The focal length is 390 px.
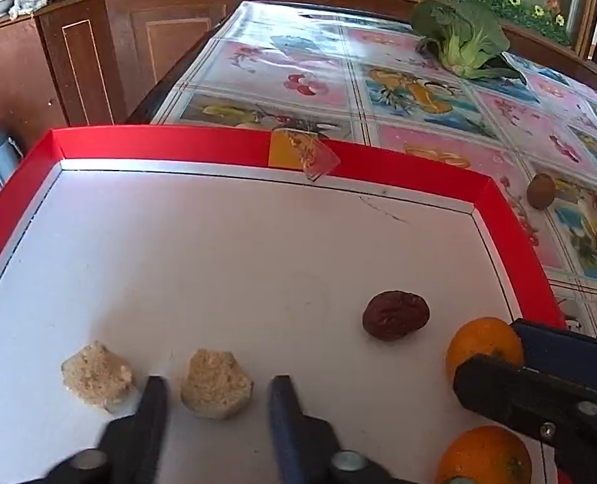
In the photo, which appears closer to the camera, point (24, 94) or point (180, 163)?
point (180, 163)

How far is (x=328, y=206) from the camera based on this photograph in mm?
200

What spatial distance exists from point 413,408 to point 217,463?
7.3 centimetres

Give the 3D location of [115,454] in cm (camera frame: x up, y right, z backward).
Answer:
(-4.5, -3.8, -6.7)

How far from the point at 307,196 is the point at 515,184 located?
0.179 meters

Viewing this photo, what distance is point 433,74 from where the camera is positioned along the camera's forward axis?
0.407 m

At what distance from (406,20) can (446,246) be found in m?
0.552

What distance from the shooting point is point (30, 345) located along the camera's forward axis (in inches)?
4.69

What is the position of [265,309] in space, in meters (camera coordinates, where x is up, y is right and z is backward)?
(-0.026, -0.013, -0.150)

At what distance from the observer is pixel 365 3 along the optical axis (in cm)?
106.3

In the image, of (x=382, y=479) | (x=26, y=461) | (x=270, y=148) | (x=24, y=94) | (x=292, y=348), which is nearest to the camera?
(x=382, y=479)

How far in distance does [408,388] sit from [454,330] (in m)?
0.039

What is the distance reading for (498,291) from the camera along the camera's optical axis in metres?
0.180

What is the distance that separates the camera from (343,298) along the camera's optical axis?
16.0 centimetres

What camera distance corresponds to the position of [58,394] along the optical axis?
0.109 meters

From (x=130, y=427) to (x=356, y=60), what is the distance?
0.415 meters

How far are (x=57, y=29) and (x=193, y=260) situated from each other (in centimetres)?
130.7

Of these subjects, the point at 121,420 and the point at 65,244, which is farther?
the point at 65,244

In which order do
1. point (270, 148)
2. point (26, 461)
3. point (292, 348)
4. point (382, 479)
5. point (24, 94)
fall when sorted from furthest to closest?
point (24, 94), point (270, 148), point (292, 348), point (26, 461), point (382, 479)

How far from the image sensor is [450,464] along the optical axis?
10.0 centimetres

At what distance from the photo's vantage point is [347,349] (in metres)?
0.143

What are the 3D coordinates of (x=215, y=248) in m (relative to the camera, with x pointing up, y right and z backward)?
(-0.003, -0.036, -0.168)

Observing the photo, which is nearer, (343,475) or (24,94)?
(343,475)
